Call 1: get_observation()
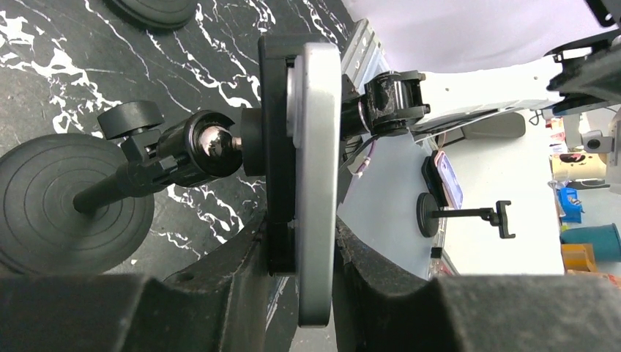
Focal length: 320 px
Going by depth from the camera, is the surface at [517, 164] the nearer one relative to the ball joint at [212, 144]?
no
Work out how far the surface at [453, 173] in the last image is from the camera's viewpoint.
893 millimetres
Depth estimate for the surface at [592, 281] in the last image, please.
34 millimetres
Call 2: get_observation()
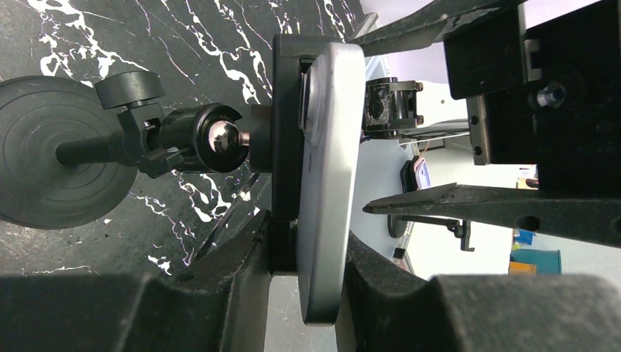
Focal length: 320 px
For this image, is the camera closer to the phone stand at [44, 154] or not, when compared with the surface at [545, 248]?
yes
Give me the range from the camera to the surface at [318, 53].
102 millimetres
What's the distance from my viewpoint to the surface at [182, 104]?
323 millimetres
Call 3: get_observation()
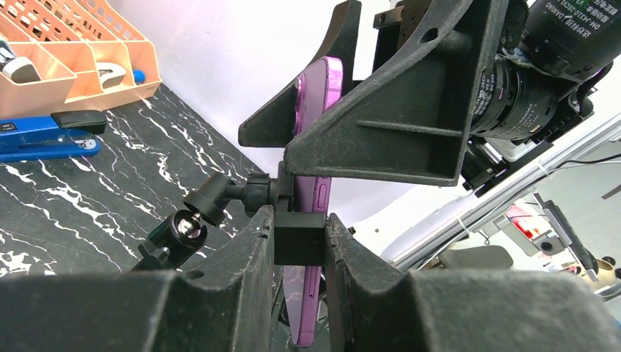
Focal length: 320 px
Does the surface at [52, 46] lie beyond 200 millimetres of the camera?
yes
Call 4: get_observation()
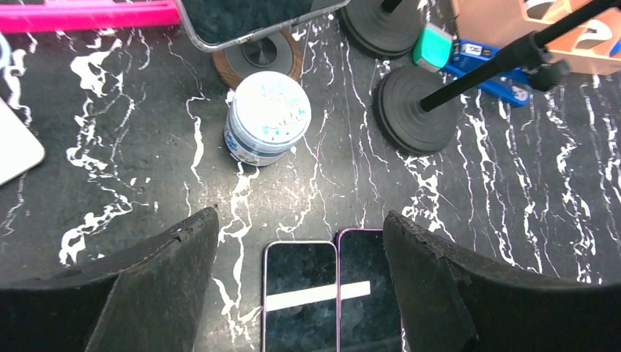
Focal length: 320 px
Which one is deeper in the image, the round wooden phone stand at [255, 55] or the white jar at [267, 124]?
the round wooden phone stand
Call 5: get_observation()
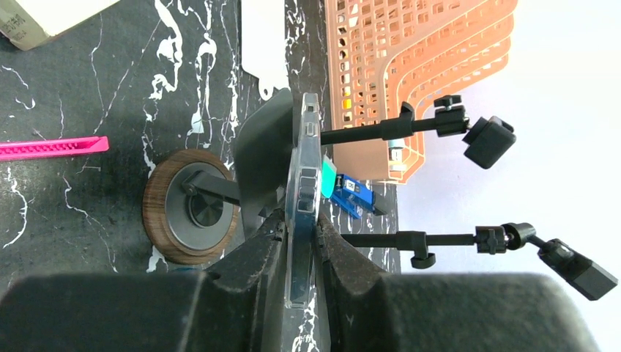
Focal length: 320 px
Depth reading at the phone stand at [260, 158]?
172 millimetres
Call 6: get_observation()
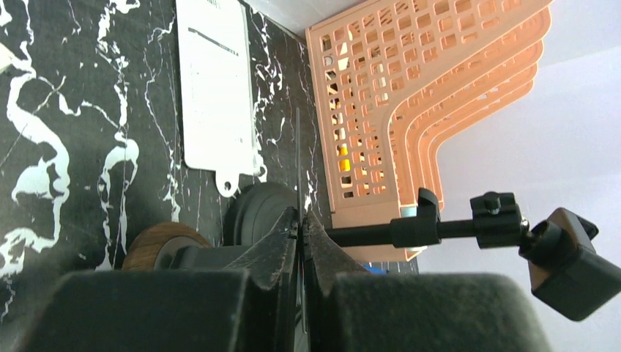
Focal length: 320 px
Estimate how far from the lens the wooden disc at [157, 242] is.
187 millimetres
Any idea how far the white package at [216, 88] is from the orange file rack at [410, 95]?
220 millimetres
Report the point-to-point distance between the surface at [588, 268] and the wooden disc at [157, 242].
229 millimetres
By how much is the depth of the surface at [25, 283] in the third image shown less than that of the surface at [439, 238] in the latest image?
183 millimetres
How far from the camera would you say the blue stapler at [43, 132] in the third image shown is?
376 millimetres
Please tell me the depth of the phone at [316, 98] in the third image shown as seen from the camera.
146 millimetres
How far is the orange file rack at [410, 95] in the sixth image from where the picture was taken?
364 millimetres
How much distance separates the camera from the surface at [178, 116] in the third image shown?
681 millimetres
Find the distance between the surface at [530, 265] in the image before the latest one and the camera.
725 millimetres
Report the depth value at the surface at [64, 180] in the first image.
235 millimetres
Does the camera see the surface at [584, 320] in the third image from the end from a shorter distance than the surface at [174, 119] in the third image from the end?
yes
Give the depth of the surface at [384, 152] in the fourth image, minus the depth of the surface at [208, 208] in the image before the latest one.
104 millimetres
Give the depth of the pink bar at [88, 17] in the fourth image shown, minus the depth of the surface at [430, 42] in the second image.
97 millimetres
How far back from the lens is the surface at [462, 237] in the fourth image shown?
377 millimetres
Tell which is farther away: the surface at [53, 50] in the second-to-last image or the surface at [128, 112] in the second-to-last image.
the surface at [128, 112] in the second-to-last image
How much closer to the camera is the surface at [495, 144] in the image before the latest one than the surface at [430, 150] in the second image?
2790 millimetres
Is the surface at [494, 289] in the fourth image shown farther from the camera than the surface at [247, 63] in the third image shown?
no
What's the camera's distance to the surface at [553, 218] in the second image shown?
145 millimetres
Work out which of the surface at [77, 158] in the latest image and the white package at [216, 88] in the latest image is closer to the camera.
the surface at [77, 158] in the latest image
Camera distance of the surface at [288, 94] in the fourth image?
258 millimetres
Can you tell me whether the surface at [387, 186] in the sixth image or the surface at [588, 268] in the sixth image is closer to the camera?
the surface at [588, 268] in the sixth image
